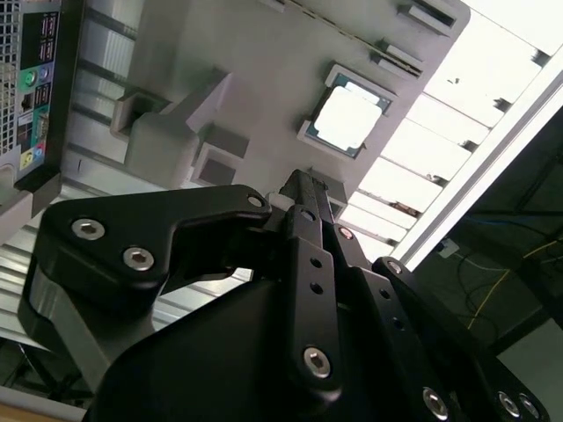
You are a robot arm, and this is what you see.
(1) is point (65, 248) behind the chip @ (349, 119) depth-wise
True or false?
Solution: False
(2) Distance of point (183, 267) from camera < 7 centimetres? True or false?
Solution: False
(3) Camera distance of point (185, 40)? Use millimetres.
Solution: Roughly 263 millimetres
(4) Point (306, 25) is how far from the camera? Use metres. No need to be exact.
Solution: Roughly 0.25 metres
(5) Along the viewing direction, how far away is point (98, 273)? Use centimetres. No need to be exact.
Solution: Roughly 7 centimetres
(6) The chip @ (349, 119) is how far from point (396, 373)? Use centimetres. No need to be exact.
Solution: Roughly 23 centimetres
